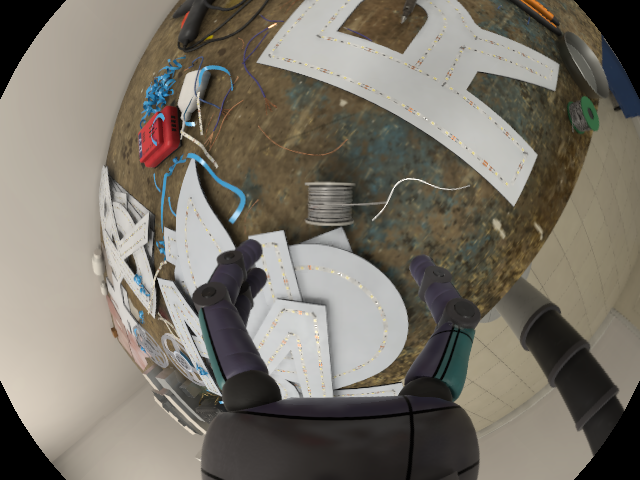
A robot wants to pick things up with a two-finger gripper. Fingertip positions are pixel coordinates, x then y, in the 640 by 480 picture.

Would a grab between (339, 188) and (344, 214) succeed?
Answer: No

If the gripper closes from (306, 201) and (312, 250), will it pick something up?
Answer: No

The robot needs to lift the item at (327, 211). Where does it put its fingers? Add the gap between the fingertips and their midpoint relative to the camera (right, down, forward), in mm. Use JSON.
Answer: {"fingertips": [[302, 201], [364, 202]], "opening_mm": 61, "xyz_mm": [12, -37, 200]}

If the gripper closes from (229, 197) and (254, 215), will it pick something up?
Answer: Yes

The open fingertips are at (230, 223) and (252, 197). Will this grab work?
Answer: No

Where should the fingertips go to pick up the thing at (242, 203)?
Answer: [[229, 198], [253, 225]]

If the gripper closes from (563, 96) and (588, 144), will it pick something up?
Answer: Yes

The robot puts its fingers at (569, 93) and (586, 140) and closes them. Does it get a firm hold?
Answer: Yes

